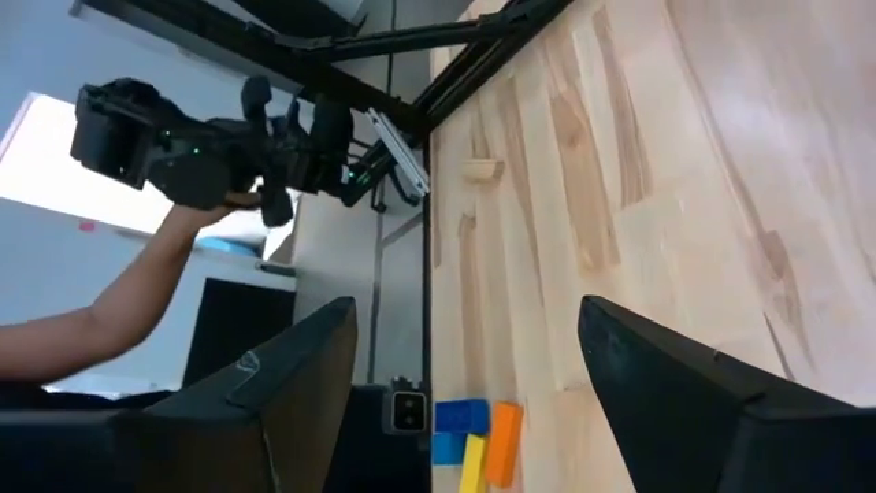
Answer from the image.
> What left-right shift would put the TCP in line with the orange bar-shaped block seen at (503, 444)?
right by 5.0cm
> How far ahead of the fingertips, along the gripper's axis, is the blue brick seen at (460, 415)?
26.7cm
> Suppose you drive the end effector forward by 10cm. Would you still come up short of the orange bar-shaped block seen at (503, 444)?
yes
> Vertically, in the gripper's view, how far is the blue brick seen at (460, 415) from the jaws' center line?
down by 26.6cm
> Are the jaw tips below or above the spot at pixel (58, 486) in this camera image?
above
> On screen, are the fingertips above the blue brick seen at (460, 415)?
yes
